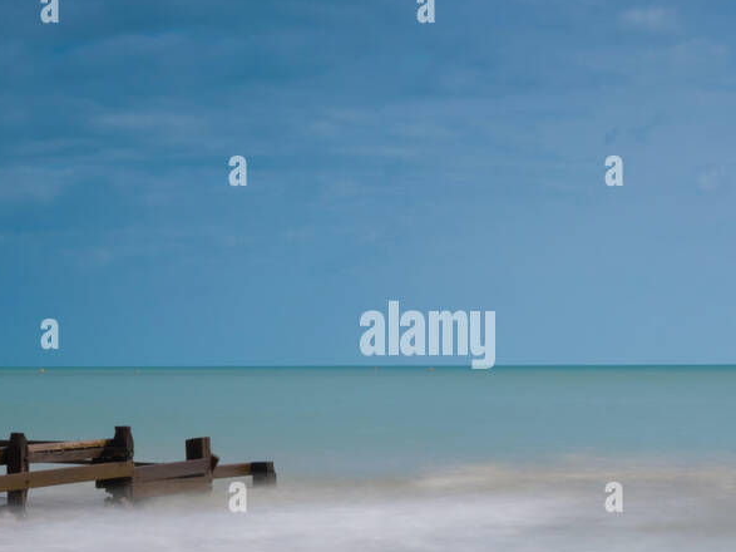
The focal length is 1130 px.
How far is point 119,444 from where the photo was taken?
78.5ft

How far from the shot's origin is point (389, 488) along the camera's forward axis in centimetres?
2926

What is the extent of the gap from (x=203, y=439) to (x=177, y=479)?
1.63m

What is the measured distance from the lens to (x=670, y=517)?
23.5 metres

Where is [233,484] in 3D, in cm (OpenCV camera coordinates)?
(-317, 496, 2652)

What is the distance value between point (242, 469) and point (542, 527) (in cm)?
816

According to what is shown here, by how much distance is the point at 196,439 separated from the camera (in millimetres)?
25600

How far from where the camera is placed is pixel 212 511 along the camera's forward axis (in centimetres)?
2332

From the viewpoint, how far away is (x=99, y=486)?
24.5 meters

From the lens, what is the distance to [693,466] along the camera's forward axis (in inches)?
1402

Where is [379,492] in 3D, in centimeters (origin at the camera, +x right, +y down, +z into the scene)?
(29, 552, 2835)

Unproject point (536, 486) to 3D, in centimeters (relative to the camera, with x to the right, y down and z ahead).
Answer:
(457, 572, 3008)

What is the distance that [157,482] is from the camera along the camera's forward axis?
24111 mm

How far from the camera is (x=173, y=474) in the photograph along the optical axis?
24390 mm
